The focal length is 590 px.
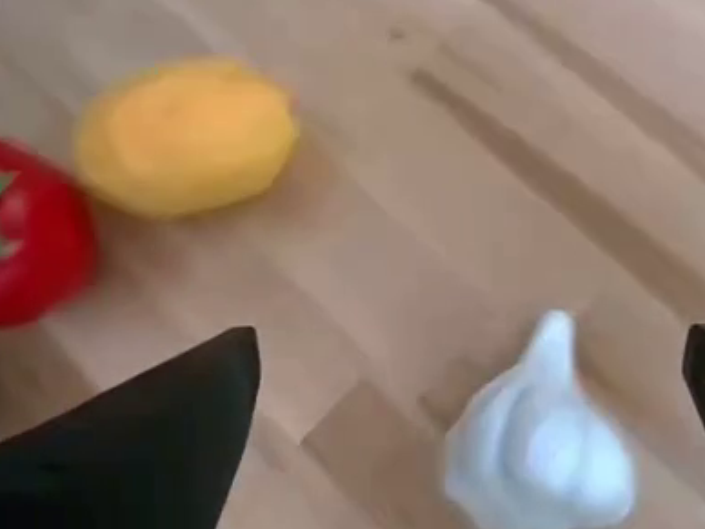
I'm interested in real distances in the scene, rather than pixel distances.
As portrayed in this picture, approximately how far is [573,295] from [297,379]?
11.2cm

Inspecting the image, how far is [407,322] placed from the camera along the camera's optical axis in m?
0.230

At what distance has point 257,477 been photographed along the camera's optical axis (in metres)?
0.239

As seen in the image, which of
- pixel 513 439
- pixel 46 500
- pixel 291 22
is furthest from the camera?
pixel 291 22

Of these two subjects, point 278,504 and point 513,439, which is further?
point 278,504

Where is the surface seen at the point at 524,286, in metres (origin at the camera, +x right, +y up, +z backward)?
(0.066, -0.008, -0.219)

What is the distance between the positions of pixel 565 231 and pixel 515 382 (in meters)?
0.068

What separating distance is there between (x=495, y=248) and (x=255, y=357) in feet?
0.450

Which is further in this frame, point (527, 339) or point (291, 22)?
point (291, 22)

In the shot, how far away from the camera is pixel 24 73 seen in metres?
0.285

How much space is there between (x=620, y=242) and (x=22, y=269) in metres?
0.213

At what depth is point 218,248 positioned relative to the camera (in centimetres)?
25.3

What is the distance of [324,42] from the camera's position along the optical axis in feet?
0.819

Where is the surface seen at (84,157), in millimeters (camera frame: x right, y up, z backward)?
(-92, 37, -216)

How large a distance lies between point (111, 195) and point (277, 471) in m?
0.121

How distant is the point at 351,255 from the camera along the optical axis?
9.37 inches

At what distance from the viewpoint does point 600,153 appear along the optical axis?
216 millimetres

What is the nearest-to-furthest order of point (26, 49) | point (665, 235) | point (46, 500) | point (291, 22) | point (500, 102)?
point (46, 500)
point (665, 235)
point (500, 102)
point (291, 22)
point (26, 49)

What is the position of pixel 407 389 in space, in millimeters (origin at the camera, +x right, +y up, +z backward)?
(22, -48, -227)

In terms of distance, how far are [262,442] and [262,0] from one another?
185 mm

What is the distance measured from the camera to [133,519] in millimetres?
74

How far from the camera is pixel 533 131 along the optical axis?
224 mm

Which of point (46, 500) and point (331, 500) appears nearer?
point (46, 500)
